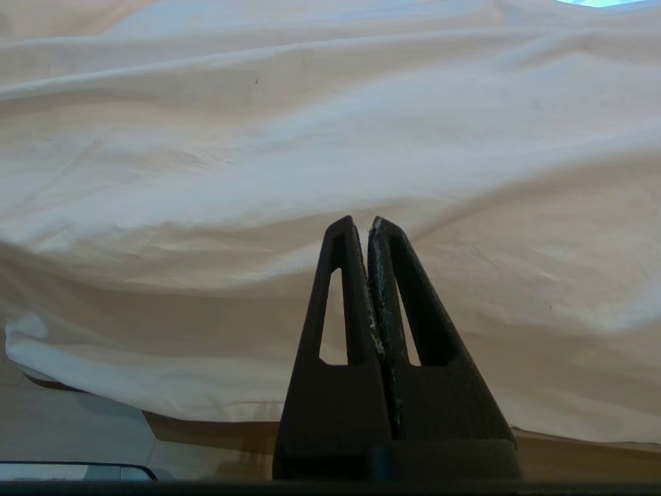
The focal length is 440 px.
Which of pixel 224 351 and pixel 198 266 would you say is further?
pixel 224 351

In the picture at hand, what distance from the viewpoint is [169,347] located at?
1.559ft

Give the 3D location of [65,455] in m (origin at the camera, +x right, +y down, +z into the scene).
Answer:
(-0.438, 0.343, 0.726)

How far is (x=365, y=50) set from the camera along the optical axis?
306 millimetres

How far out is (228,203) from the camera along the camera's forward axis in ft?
0.902

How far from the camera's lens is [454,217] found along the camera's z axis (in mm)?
289

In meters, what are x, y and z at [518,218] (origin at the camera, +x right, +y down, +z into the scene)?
(0.120, -0.019, 0.280)

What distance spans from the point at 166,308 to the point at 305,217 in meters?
0.220

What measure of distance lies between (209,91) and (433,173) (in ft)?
0.573

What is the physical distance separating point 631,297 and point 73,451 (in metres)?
0.822

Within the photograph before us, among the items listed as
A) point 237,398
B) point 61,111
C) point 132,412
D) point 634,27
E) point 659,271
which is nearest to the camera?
point 659,271

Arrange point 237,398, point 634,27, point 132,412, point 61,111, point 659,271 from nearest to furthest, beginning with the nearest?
point 659,271, point 61,111, point 634,27, point 237,398, point 132,412

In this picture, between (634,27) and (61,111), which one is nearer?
(61,111)

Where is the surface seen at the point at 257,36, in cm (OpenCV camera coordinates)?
(-5.3, -15.5, 32.3)

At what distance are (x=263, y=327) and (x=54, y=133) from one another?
0.774 ft

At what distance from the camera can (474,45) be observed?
318 mm

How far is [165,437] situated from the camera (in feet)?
2.387

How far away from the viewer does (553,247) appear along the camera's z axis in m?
0.282

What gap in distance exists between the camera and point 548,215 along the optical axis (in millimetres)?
276

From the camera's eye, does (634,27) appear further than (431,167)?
Yes

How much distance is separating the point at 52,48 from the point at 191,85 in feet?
0.310

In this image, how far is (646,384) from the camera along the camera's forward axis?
37.5cm

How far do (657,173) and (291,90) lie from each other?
0.781 feet
